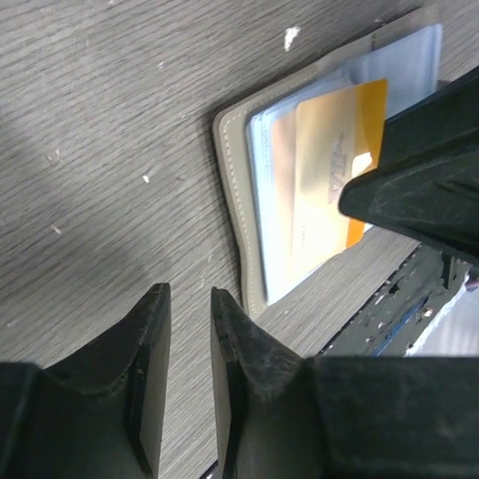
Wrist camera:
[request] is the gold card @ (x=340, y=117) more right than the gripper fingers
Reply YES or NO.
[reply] YES
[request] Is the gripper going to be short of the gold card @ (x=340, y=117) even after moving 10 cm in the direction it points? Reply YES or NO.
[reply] NO
